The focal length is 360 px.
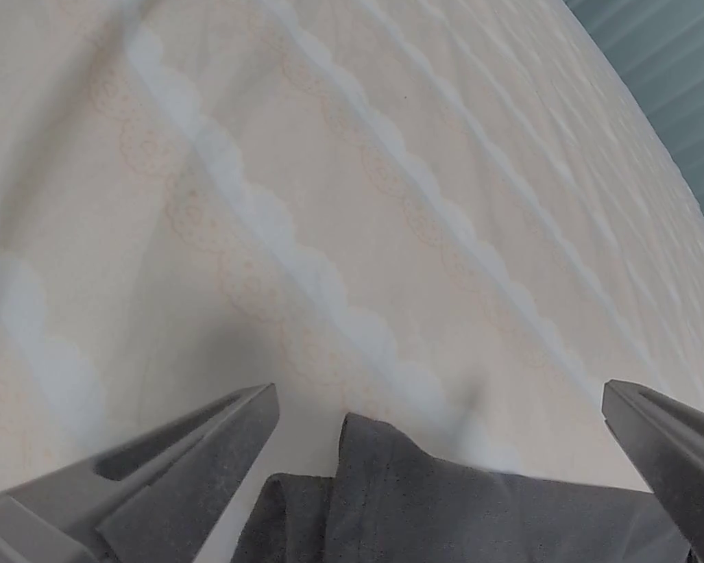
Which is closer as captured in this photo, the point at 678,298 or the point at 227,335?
the point at 227,335

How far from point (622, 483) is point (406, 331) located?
0.19m

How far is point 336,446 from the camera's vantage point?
4.45 inches

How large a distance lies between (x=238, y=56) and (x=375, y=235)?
0.316ft

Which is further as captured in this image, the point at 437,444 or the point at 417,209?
the point at 417,209

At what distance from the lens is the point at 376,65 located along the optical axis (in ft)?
0.57

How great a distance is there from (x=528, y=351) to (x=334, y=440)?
0.11 m

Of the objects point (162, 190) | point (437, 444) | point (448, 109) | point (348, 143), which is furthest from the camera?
point (448, 109)

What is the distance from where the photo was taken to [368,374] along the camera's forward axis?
0.12 m

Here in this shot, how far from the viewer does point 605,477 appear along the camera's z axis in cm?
16.7

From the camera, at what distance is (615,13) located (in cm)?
75.1

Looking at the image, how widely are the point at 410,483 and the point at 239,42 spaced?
0.18 m

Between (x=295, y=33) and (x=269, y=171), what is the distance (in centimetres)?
8.3

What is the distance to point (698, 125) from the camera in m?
0.79

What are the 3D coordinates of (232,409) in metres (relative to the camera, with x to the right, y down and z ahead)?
(-0.029, 0.031, 0.086)

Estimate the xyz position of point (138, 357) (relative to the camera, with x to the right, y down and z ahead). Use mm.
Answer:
(-59, 22, 94)

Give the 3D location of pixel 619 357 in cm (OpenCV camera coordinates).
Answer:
(18.7, 6.3, 21.0)

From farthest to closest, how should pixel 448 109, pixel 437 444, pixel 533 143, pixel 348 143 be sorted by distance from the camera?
pixel 533 143 → pixel 448 109 → pixel 348 143 → pixel 437 444

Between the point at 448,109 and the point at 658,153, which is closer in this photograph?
the point at 448,109

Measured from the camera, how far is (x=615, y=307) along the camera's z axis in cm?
22.8

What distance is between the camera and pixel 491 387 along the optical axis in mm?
148

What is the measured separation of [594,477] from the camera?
0.531 feet

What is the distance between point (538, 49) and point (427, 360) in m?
0.42
